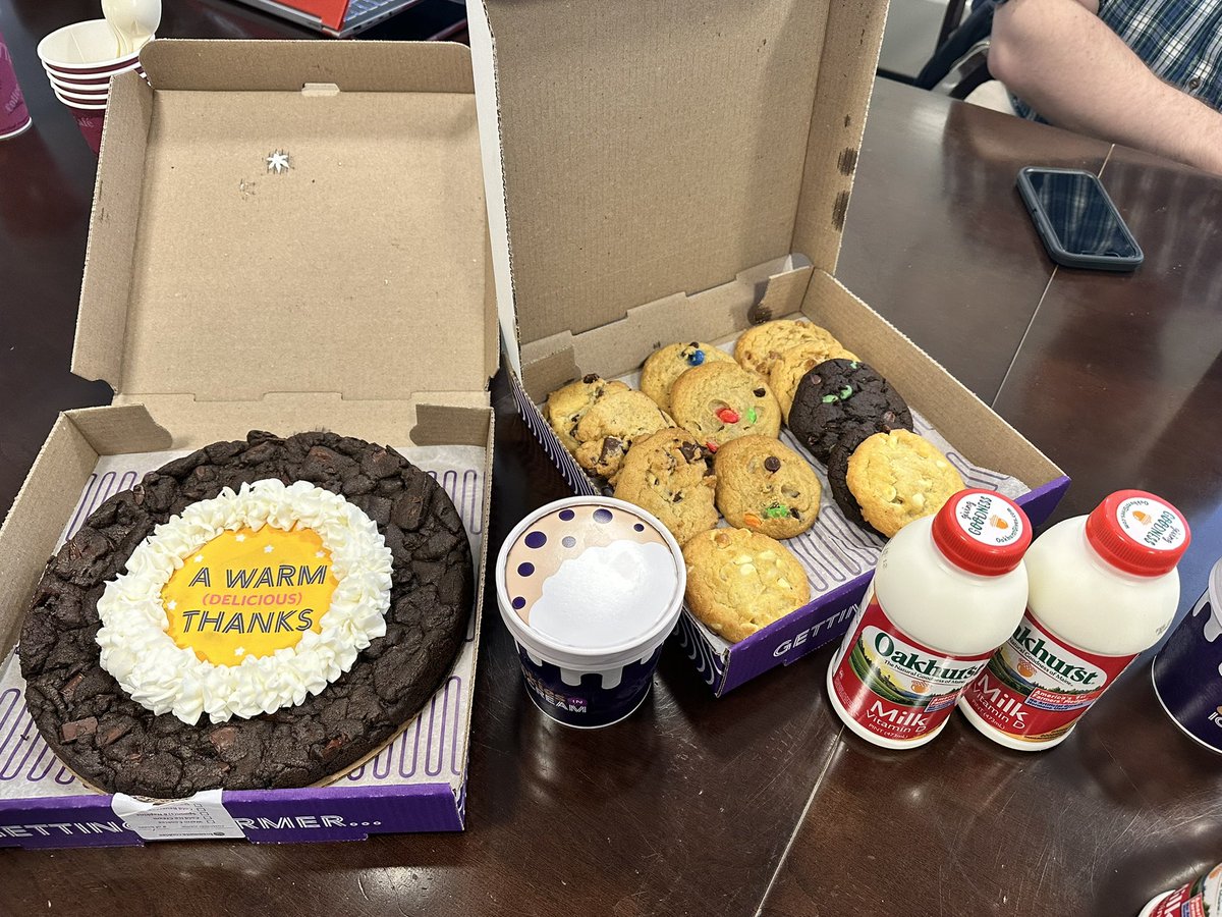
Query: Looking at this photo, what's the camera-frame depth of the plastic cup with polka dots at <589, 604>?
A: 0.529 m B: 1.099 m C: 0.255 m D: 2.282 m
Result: A: 0.529 m
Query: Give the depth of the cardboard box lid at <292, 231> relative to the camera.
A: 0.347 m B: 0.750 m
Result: B: 0.750 m
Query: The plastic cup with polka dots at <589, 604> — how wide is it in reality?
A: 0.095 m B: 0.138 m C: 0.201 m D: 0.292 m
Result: A: 0.095 m
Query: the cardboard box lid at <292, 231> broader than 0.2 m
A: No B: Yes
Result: B: Yes
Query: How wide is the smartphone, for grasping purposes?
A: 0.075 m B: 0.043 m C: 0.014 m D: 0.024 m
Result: A: 0.075 m
